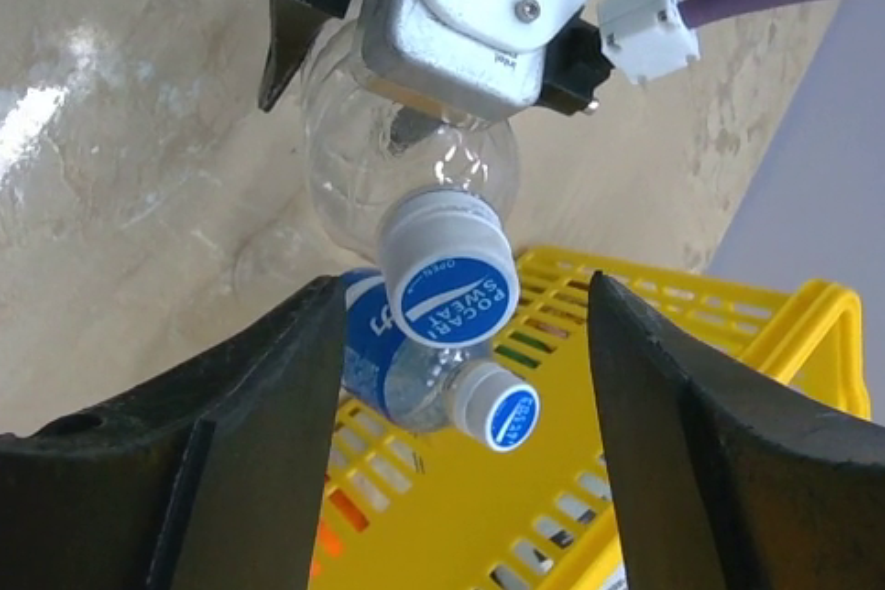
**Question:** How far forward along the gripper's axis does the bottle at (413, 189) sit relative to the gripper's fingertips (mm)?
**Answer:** 40 millimeters

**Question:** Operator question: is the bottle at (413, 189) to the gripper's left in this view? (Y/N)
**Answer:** Y

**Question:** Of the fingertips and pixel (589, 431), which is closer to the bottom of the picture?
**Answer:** pixel (589, 431)

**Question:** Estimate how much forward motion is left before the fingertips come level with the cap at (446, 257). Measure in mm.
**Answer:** 11 millimeters

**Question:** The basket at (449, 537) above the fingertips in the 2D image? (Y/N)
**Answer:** N

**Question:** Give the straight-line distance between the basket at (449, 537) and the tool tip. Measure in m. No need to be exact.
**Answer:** 0.26 meters

